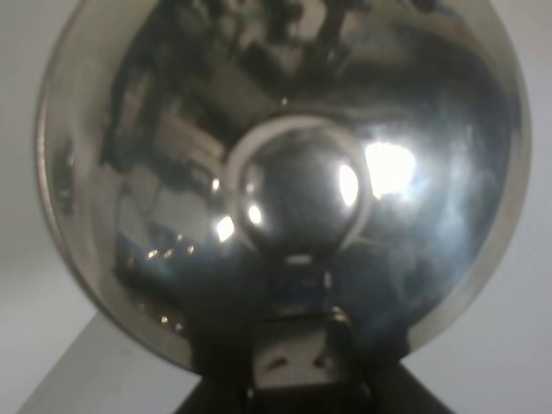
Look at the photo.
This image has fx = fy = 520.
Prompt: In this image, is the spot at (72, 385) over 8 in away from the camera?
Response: Yes

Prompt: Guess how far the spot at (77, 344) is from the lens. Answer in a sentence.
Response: I'd say 14.5 in.

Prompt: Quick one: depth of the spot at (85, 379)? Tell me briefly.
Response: Estimated at 14.3 in.

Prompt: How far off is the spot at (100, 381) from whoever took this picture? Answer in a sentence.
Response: The spot at (100, 381) sits about 14.1 in away.

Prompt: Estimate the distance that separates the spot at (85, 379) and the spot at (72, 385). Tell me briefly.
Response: Approximately 0.5 in.

